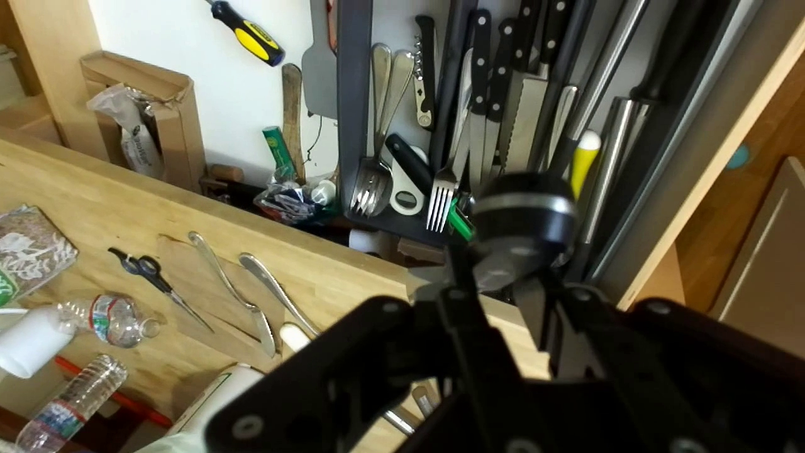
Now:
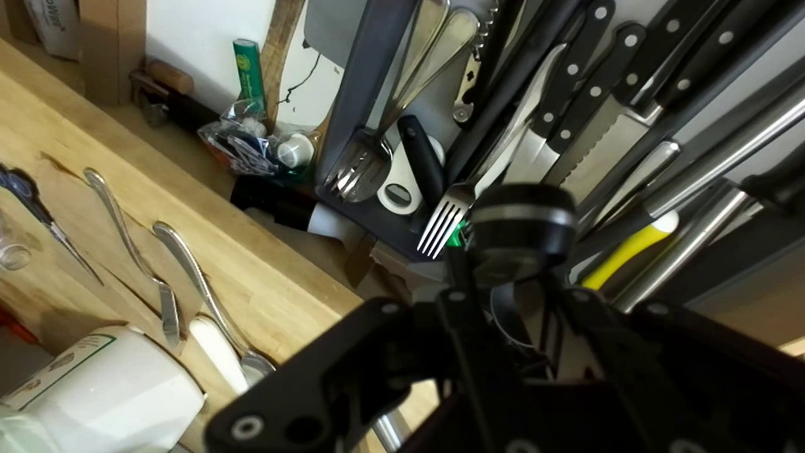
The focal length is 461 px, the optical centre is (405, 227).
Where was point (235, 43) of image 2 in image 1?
[263, 130]
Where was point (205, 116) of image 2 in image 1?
[256, 192]
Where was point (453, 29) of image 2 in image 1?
[398, 65]
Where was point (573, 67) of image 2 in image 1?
[480, 60]
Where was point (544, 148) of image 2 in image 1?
[487, 122]
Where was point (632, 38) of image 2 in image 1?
[508, 28]
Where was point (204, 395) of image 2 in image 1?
hidden
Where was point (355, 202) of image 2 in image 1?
[376, 215]
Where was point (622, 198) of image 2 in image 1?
[557, 140]
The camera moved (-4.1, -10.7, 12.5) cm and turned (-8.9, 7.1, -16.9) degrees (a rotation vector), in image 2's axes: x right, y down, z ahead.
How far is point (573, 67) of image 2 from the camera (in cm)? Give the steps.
Match in image 1: (480, 60)
Lens distortion: small
Corrected for the turn = (480, 60) rotated by (8.9, -7.1, 16.9) degrees = (484, 2)
Parallax in x = 484 - 573 = -89 px
Pixels from centre = 484 - 405 = 79 px
Depth = (focal length · move right - pixels from centre · move ahead) / parallax = (461 · (-4.1) - 79 · 12.5) / (-89) = (-1890.1 - 987.5) / (-89) = -2877.6 / (-89) = 32.3 cm
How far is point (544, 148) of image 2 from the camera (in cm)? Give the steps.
Match in image 1: (487, 122)
Lens distortion: small
Corrected for the turn = (487, 122) rotated by (8.9, -7.1, 16.9) degrees = (470, 68)
Parallax in y = 68 - 148 = -80 px
Pixels from centre = 68 - 227 = -159 px
Depth = (focal length · move down - pixels from centre · move ahead) / parallax = (461 · (-10.7) - (-159) · 12.5) / (-80) = (-4932.7 - (-1987.5)) / (-80) = -2945.2 / (-80) = 36.8 cm
